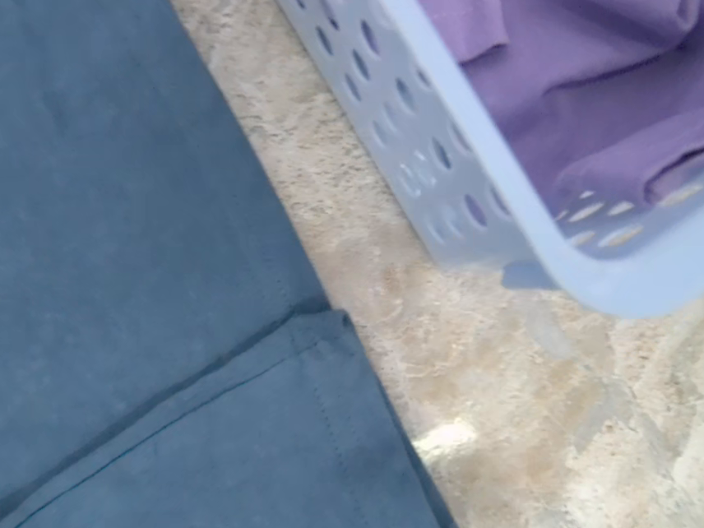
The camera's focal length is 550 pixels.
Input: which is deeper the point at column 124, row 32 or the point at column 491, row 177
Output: the point at column 124, row 32
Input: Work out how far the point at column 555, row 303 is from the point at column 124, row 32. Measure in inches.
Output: approx. 6.3 in
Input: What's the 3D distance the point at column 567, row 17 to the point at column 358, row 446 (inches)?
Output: approx. 5.3 in
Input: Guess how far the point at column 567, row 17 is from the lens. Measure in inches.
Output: approx. 6.9 in
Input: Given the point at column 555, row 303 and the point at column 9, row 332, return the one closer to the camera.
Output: the point at column 9, row 332
